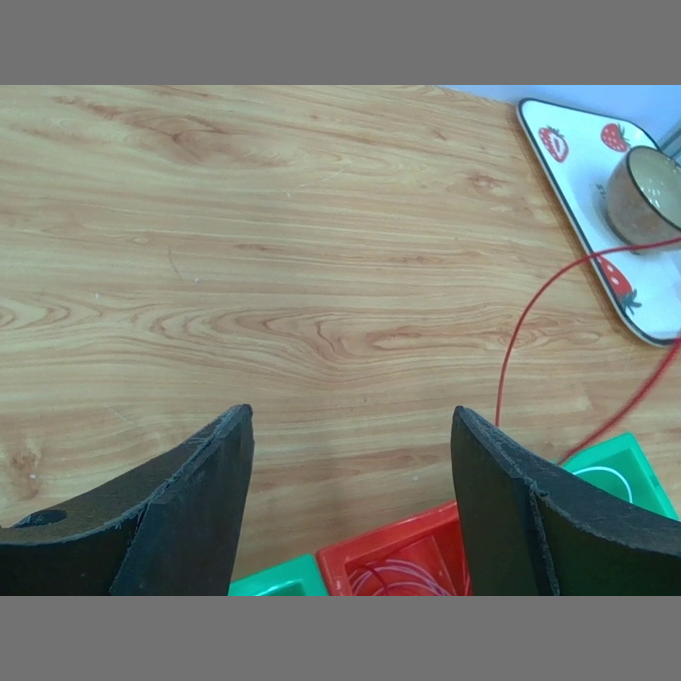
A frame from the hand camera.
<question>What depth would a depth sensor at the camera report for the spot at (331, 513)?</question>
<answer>0.332 meters.</answer>
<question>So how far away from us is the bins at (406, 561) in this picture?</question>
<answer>0.330 meters.</answer>
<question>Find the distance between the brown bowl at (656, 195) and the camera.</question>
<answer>0.568 meters.</answer>
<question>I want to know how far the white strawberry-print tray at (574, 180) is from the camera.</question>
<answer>0.637 meters.</answer>
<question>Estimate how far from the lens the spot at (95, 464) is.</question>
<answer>0.297 meters.</answer>
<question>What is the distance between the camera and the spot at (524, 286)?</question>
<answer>0.513 meters.</answer>
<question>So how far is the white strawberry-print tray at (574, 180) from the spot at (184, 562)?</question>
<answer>0.670 meters.</answer>
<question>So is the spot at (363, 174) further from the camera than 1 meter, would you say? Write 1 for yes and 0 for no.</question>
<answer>0</answer>
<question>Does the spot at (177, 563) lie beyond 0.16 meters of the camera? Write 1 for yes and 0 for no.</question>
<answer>0</answer>
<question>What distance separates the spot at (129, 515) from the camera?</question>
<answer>0.075 meters.</answer>
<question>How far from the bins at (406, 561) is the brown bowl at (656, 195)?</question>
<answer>0.485 meters.</answer>
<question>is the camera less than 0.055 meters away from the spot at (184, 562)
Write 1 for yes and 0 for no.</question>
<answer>0</answer>
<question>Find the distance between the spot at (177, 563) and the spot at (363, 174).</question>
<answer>0.462 meters.</answer>
